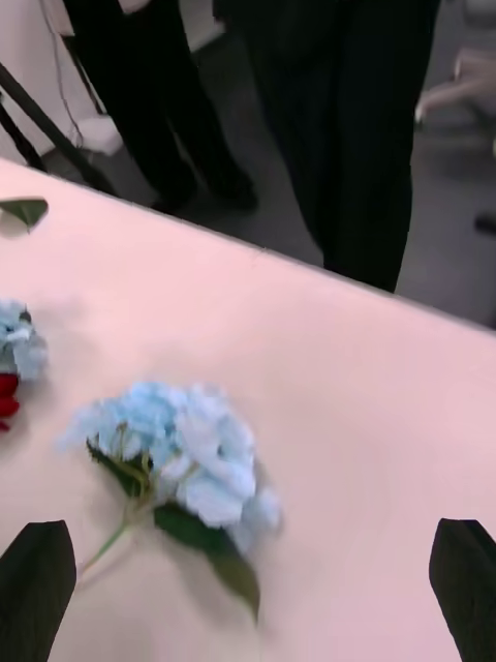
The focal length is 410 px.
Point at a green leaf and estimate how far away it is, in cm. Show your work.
Position in the image: (219, 550)
Edges: (165, 504), (259, 593)
Size in the image = sqrt((259 - 165)^2 + (593 - 504)^2) = 129 px
Actual size ≈ 8.9 cm
Distance = focal length * actual size / size in the image = 410 * 8.9 / 129 = 28.3 cm
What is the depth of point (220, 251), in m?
0.508
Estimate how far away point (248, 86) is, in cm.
234.4
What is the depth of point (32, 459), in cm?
39.0
